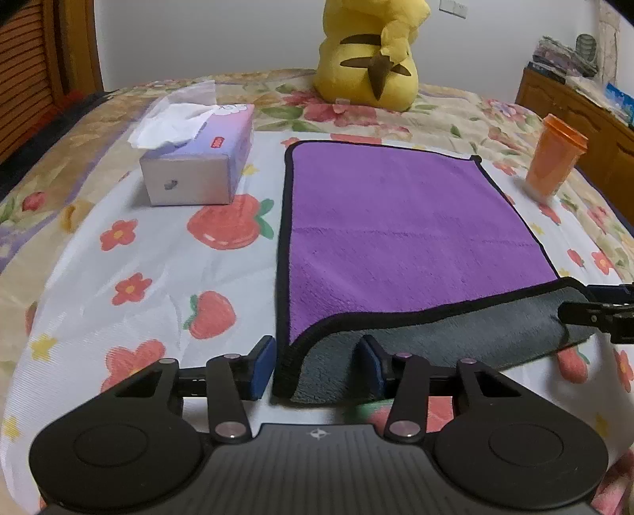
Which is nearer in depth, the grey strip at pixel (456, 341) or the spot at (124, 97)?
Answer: the grey strip at pixel (456, 341)
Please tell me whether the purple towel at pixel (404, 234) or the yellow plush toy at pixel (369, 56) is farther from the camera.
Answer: the yellow plush toy
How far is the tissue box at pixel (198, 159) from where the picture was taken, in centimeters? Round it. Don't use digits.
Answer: twenty-three centimetres
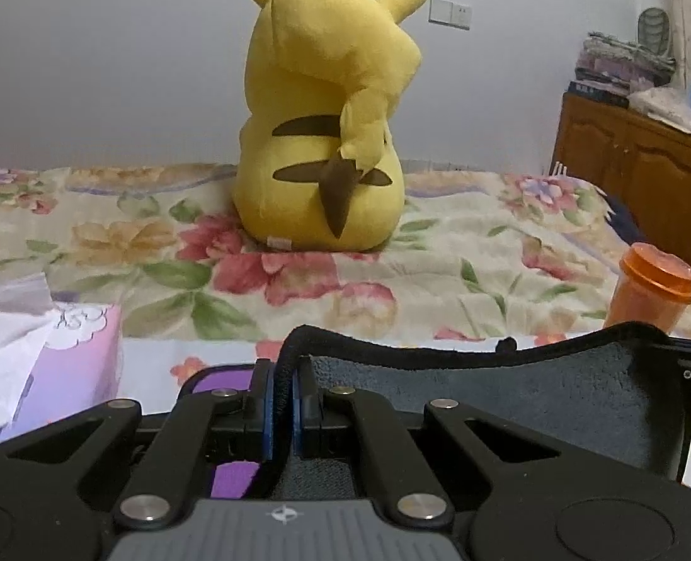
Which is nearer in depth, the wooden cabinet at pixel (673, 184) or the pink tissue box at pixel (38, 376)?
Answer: the pink tissue box
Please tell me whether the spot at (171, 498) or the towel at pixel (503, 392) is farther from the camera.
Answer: the towel at pixel (503, 392)
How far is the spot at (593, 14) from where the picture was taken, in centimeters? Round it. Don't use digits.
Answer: one hundred fifty-eight centimetres
